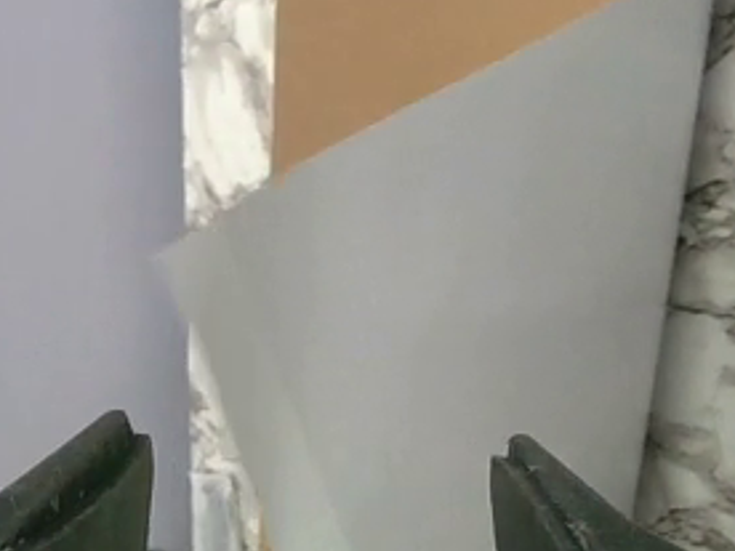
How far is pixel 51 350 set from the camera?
74.6 cm

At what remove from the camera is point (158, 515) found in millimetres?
805

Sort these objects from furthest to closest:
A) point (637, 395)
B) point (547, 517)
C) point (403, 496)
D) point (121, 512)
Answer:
point (637, 395)
point (403, 496)
point (121, 512)
point (547, 517)

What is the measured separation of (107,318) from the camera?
2.490ft

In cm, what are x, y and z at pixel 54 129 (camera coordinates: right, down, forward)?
(-21.6, -10.0, 72.2)

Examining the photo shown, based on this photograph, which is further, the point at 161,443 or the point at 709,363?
the point at 161,443

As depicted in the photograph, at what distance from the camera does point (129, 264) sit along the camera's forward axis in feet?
2.490

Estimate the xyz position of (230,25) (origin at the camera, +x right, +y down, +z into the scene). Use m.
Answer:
(-0.081, -0.147, 0.624)

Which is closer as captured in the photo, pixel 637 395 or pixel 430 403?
pixel 430 403

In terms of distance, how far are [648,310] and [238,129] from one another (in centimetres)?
37.3

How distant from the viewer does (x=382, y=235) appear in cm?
22.9

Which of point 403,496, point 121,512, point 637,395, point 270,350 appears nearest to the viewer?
point 121,512

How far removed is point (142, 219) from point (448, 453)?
54.8 centimetres

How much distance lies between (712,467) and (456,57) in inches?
7.55

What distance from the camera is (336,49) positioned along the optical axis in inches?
19.99

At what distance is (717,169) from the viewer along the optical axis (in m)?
0.305

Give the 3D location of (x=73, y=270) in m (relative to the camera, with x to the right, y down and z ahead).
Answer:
(-0.210, -0.003, 0.743)

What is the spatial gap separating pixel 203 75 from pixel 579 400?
1.473 feet

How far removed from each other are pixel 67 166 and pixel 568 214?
53.4cm

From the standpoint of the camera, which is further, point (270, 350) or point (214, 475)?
point (214, 475)

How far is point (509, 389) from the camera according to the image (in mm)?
260

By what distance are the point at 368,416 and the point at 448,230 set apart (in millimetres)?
46

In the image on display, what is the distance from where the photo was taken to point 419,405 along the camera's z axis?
0.242m
